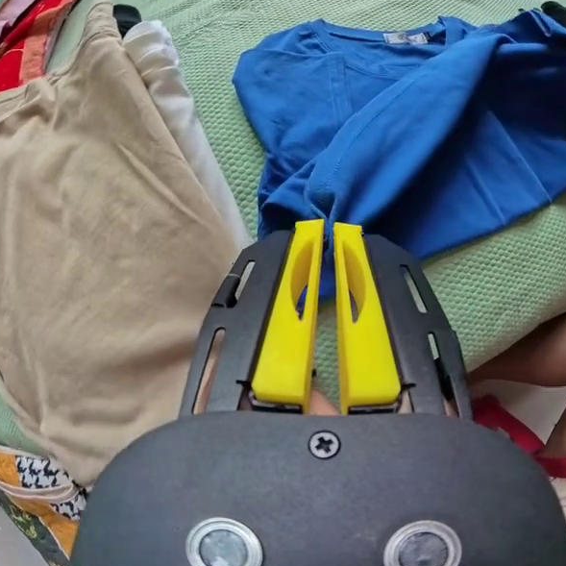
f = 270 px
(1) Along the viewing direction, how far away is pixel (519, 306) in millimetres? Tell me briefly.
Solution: Somewhere near 209 millimeters.
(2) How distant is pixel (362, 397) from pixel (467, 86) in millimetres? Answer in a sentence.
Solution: I get 287 millimeters.
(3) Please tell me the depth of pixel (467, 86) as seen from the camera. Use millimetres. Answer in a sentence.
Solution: I'd estimate 173 millimeters.
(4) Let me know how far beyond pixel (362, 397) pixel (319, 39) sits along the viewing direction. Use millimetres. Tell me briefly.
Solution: Something like 161 millimeters.
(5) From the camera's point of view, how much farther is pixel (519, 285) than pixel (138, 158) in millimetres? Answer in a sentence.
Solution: The gap is 46 millimeters.
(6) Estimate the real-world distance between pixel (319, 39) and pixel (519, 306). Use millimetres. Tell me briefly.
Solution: About 373 millimeters.
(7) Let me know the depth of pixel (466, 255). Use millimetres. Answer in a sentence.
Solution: I'd estimate 211 millimeters.
